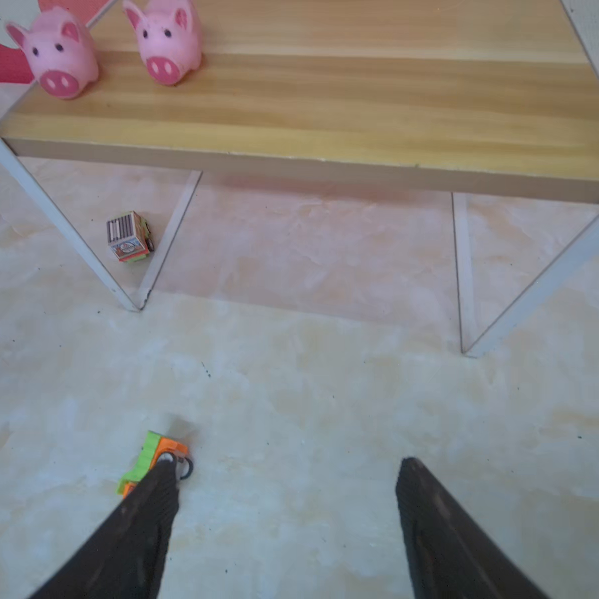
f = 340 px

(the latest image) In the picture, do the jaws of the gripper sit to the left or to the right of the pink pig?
Right.
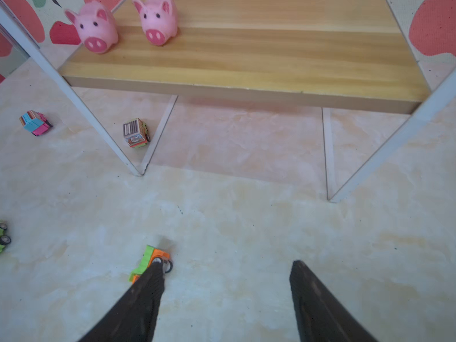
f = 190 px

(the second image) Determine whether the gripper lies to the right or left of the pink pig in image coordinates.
Right.
